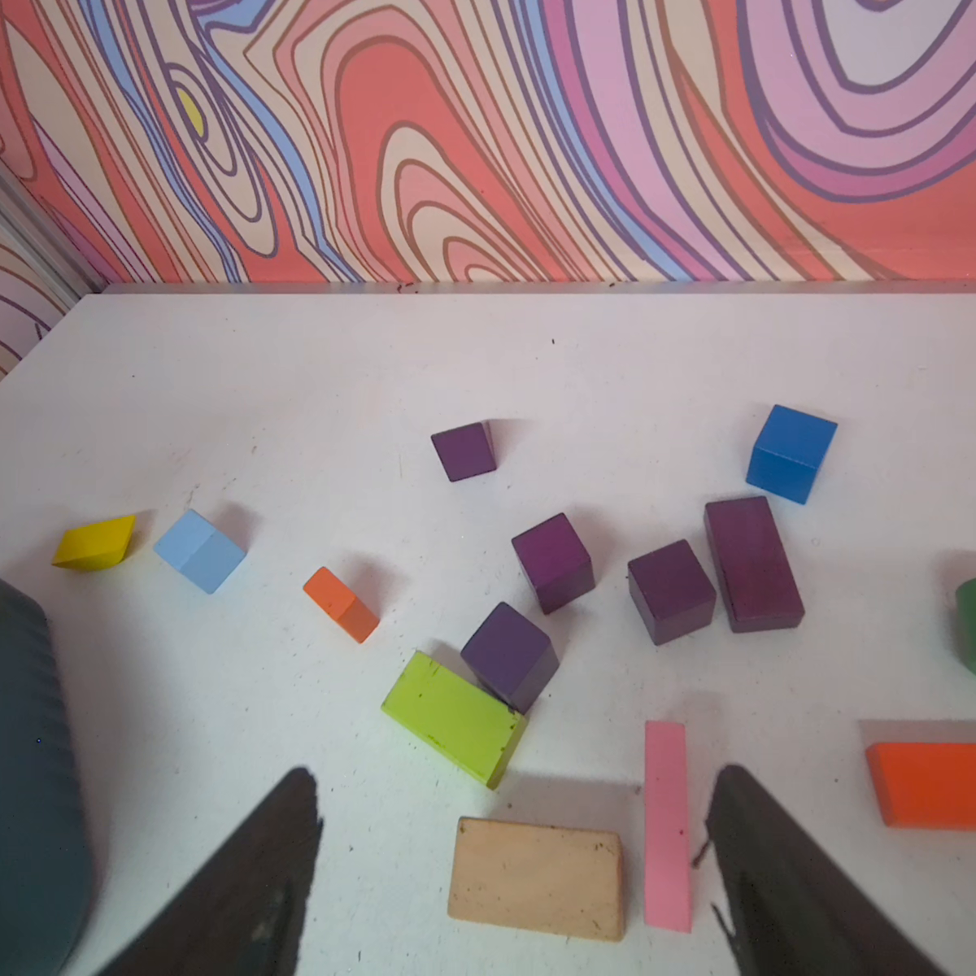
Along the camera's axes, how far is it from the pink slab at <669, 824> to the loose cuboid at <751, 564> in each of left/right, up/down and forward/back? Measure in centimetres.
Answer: Right by 5.5 cm; up by 7.9 cm; forward by 5.9 cm
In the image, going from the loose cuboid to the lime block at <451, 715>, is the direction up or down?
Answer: Down
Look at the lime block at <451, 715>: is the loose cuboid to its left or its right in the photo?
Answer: Right
